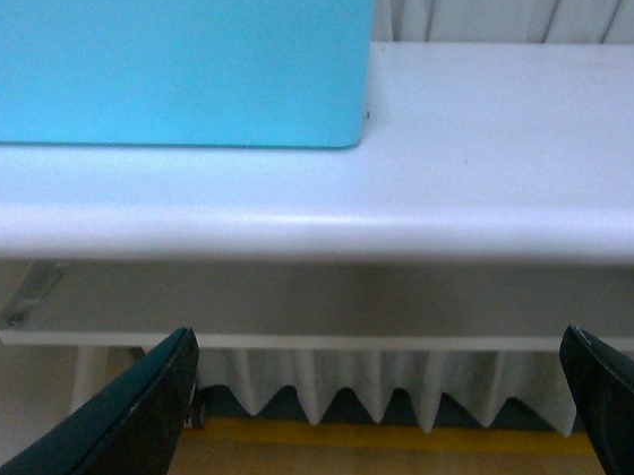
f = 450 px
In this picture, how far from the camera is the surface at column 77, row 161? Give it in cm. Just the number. 26.6
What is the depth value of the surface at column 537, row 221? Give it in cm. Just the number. 21.6
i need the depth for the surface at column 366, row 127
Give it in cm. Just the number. 30.8
